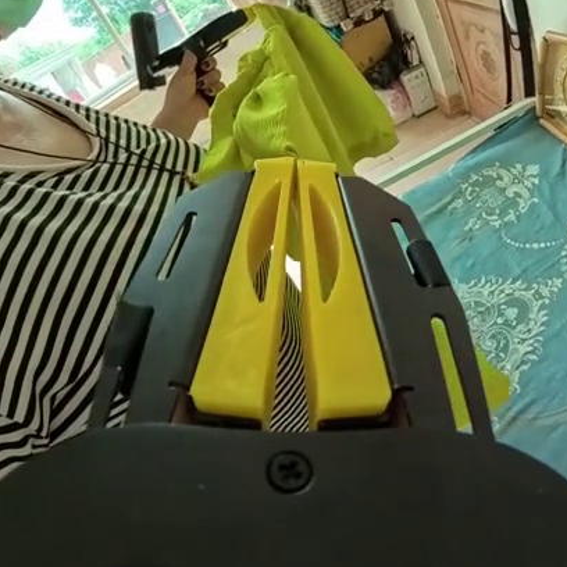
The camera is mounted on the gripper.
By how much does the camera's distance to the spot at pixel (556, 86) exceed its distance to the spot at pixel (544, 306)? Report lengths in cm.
about 15.2 cm
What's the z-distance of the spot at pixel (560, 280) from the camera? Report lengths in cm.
about 84.3 cm
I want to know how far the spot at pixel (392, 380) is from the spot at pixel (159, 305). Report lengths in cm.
about 4.7 cm
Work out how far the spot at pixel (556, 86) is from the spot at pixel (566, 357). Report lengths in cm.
about 89.0 cm
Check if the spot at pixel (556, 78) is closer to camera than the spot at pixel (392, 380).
no
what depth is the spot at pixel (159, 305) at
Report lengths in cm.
about 7.8 cm
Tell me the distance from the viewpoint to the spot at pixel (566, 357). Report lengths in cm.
about 74.2 cm
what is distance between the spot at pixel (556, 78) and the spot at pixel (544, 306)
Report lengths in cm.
about 77.5 cm
